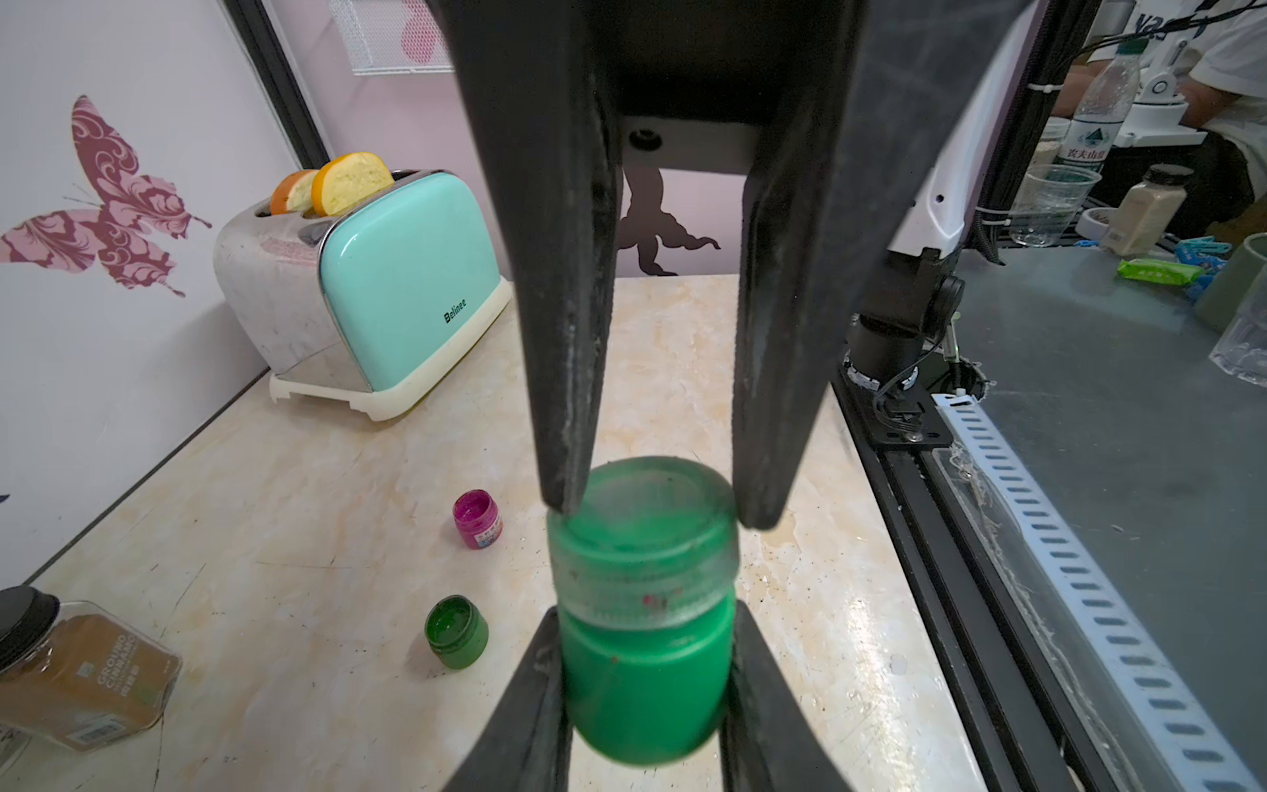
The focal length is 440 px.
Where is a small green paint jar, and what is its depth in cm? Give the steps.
Pixel: (455, 620)
Edges: (434, 606), (478, 657)
Size in pixels = √((478 - 434)² + (657 - 606)²) = 67 px
True size ≈ 4.3 cm
Depth = focal length · true size / size in pixels = 440 · 4.3 / 67 = 28.2 cm
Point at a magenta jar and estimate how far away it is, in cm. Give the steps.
Pixel: (477, 518)
Edges: (465, 493), (490, 544)
Size in pixels = √((490 - 465)² + (544 - 493)²) = 57 px
True size ≈ 4.4 cm
Depth = focal length · true size / size in pixels = 440 · 4.4 / 57 = 34.0 cm
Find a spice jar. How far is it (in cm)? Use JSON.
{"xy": [112, 688], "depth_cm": 26.3}
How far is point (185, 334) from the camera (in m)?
0.528
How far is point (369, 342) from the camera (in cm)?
43.8
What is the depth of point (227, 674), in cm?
30.3
